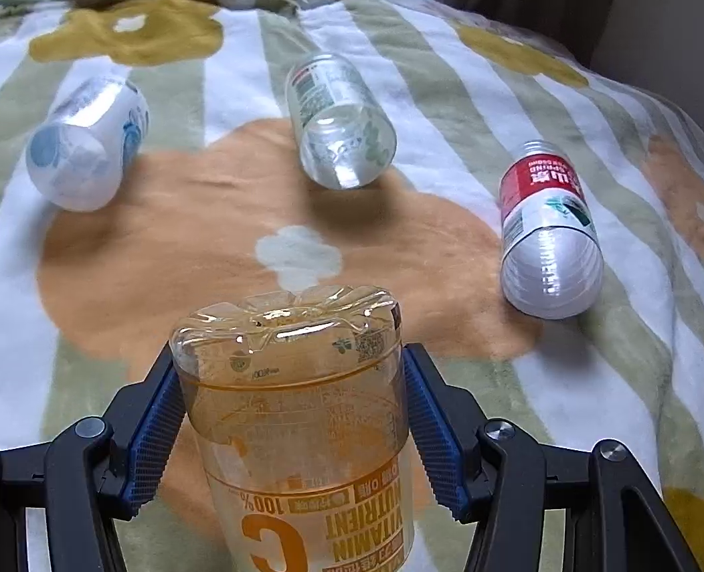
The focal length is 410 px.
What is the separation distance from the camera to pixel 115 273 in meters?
0.178

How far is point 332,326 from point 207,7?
52.5cm

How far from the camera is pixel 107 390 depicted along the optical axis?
137mm

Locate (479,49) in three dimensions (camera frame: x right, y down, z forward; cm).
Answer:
(18.4, -31.2, 47.5)

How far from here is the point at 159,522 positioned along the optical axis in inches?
4.57

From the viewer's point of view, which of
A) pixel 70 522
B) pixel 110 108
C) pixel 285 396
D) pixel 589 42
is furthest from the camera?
pixel 589 42

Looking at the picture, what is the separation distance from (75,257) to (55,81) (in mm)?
241

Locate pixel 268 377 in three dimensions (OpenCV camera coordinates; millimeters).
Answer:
(-16, 18, 78)

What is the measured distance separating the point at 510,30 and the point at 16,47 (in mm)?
1035

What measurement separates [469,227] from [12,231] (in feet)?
0.927

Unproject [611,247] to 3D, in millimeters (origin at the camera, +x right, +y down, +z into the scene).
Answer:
(220, -26, 297)

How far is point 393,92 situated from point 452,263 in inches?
9.03

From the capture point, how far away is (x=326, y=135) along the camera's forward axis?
0.771 ft

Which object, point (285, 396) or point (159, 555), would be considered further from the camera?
point (159, 555)

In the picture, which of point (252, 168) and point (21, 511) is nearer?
point (21, 511)

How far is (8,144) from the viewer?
215 mm

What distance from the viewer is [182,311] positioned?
0.573 ft

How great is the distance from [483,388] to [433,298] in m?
0.053

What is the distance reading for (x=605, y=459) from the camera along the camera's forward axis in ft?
0.225

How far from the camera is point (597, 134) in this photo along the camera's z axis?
16.97 inches

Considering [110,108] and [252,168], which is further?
[252,168]

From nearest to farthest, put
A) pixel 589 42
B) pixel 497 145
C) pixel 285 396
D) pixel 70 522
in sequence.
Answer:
1. pixel 70 522
2. pixel 285 396
3. pixel 497 145
4. pixel 589 42

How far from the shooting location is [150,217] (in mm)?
208
